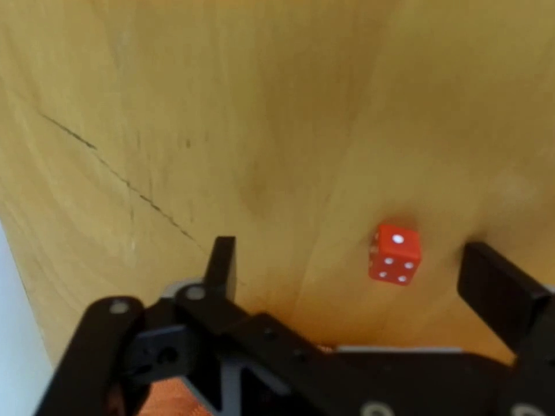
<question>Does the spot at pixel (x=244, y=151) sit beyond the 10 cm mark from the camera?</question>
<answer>yes</answer>
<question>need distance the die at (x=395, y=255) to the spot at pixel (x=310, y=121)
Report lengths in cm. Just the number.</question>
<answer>5.7</answer>
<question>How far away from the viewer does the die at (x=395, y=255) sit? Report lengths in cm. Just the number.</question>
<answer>15.3</answer>
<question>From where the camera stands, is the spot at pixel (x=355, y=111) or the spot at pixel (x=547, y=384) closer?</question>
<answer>spot at pixel (x=547, y=384)</answer>
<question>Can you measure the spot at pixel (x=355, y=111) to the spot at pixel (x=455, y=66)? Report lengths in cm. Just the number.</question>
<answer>3.1</answer>
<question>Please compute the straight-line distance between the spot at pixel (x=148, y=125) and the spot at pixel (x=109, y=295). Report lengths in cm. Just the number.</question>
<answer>11.3</answer>
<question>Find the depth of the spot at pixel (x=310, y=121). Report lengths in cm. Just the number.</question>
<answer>14.0</answer>
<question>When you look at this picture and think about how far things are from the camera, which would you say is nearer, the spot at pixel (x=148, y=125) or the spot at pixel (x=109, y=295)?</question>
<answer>spot at pixel (x=148, y=125)</answer>
